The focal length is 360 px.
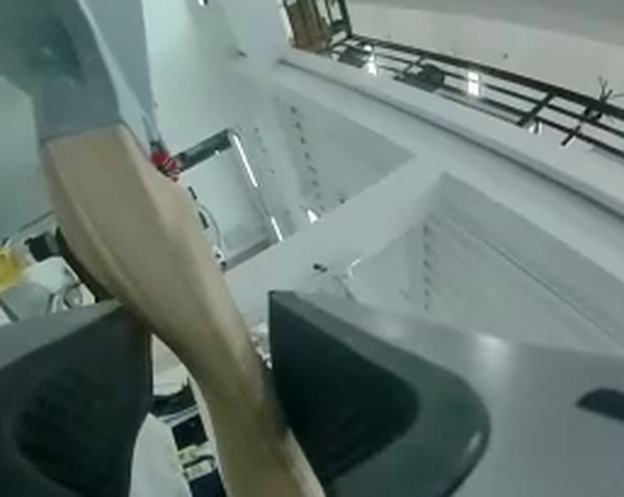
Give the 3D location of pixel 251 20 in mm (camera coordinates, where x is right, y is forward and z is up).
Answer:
(-559, 3431, 2442)

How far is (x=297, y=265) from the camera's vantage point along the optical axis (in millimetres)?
1925

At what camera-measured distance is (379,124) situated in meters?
2.47

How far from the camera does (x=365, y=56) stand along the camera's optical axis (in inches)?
157.45

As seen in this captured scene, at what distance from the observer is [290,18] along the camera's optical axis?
3.62m

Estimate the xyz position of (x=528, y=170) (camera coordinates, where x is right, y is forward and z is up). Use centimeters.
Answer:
(114.9, 190.2, 33.9)

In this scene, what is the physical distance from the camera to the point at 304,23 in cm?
370.5

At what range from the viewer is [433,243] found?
323.2cm

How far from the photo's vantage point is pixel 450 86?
11.003ft

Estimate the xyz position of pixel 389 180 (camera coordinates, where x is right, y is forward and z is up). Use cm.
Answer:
(44.7, 212.9, 36.8)

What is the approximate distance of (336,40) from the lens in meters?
4.09

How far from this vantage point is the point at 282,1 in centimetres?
348.7
